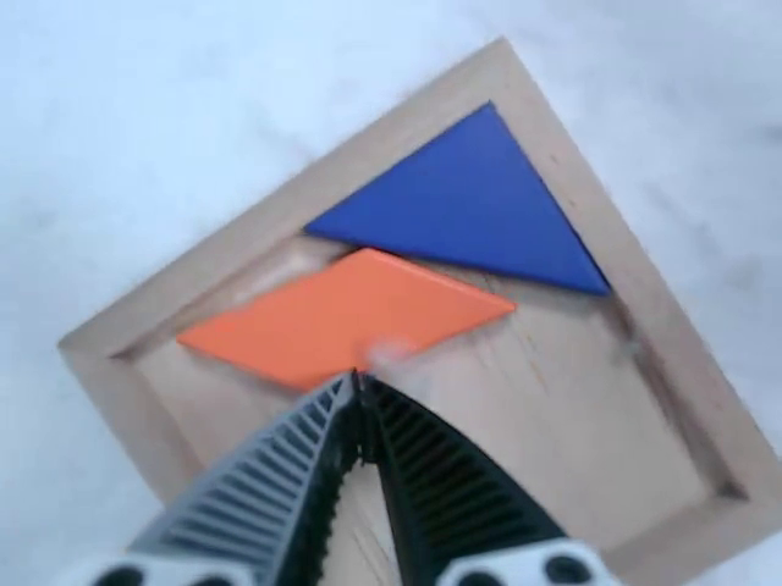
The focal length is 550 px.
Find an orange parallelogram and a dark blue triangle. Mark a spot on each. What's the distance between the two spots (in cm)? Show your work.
Orange parallelogram: at (341, 319), depth ~ 12.1 cm
Dark blue triangle: at (471, 202), depth ~ 11.6 cm
Offset in the image plane ~ 3.7 cm
Depth offset = 12.1 - 11.6 = 0.5 cm
Straight-line distance = sqrt(offset in the image plane**2 + depth offset**2) = sqrt(3.7**2 + 0.5**2) = 3.7 cm
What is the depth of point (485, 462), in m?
0.097
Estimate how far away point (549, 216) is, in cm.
11.5
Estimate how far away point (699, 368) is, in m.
0.117
